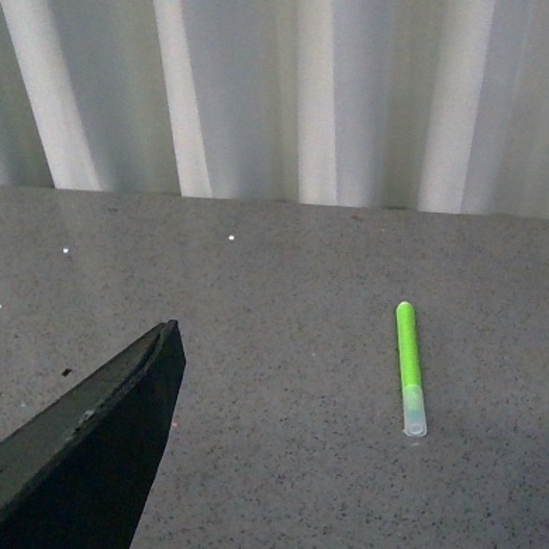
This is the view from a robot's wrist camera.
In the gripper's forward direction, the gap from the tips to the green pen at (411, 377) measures 0.243 metres.
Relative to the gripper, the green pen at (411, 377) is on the right.
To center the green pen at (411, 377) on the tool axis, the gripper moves 0.037 metres to the right and 0.250 metres down.
